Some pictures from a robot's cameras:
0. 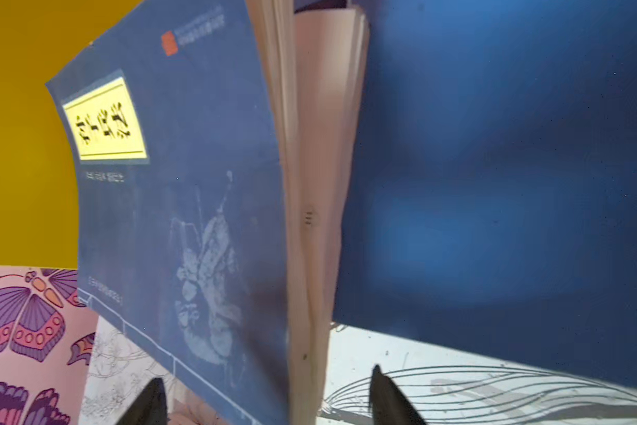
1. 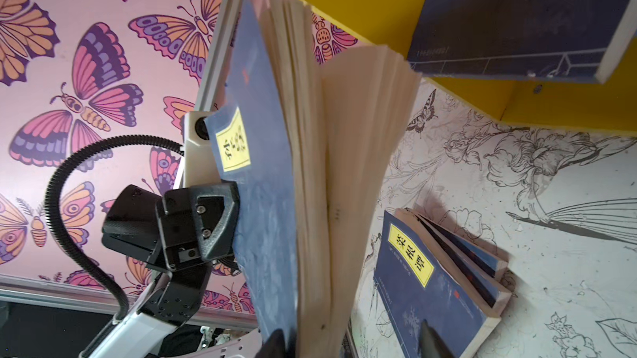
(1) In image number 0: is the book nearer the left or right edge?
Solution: left
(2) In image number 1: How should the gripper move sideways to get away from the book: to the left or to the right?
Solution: left
